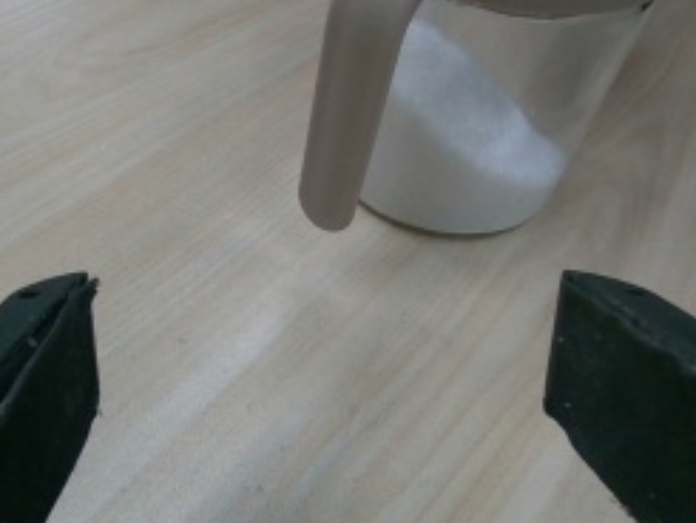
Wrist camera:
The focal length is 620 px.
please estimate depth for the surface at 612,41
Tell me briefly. Looks like 16.4 cm.
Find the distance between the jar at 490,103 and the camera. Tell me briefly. It's roughly 16.9 cm from the lens.
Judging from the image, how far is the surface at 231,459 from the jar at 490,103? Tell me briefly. Just about 11.3 cm.
